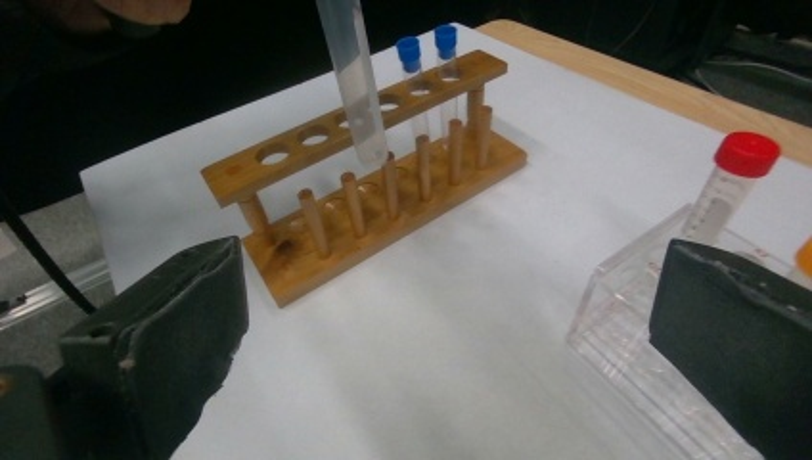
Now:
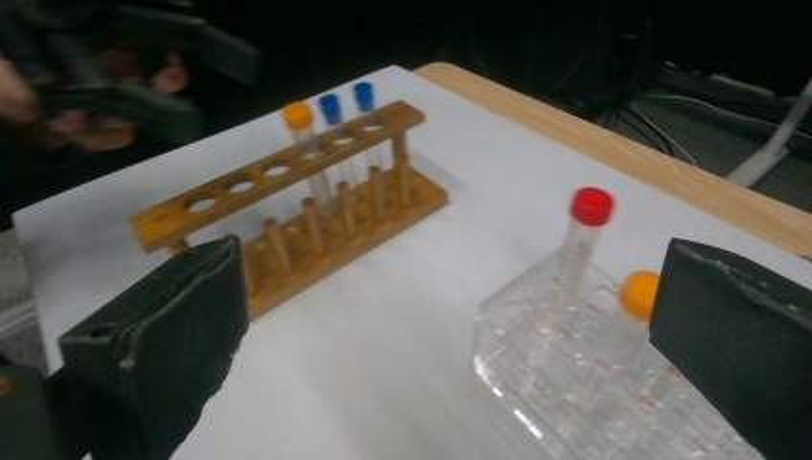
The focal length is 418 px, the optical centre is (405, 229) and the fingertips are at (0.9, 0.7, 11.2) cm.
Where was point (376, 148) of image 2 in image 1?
[452, 102]
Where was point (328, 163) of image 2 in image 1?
[404, 116]
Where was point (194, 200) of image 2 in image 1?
[266, 152]
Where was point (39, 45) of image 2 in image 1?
out of view
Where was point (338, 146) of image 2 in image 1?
[415, 97]
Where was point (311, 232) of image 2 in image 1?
[386, 191]
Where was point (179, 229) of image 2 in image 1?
[252, 182]
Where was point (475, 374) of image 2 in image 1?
[575, 346]
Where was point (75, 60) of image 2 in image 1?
out of view
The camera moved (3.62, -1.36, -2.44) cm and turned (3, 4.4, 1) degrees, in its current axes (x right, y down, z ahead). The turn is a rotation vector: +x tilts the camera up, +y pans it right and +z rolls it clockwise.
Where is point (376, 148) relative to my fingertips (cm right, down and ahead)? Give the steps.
Same point in image 1: (452, 102)
Lens distortion: small
With the camera's turn undone = (452, 102) rotated by (-3, -4.4, -1) degrees = (417, 126)
Shift in x = 417 − 376 = 41 px
Pixels from centre = 417 − 405 = 12 px
Depth = (focal length × move right − pixels from centre × move ahead) / shift = (418 × 3.62 − 12 × (-2.44)) / 41 = (1513.16 − (-29.28)) / 41 = 1542.44 / 41 = 37.6 cm
Right of the camera = (x − centre x) × depth / focal length = (376 − 405) × 37.6 / 418 = -2.6 cm
Down from the camera = (y − centre y) × depth / focal length = (148 − 229) × 37.6 / 418 = -7.3 cm
Offset = (right, down, depth) − fingertips = (-2.6, -7.3, 37.6) − (0.9, 0.7, 11.2) = (-3.5, -8.0, 26.4) cm
Between the fingers? no
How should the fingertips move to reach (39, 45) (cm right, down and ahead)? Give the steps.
Same point in image 1: out of view, so can't triangulate
Depth by eye ≈ 21.8 cm
Right of the camera ≈ -19.3 cm
Down from the camera ≈ -9.7 cm
Offset = (right, down, depth) − fingertips = (-19.3, -9.7, 21.8) − (0.9, 0.7, 11.2) = (-20.2, -10.4, 10.6) cm
Between the fingers? no
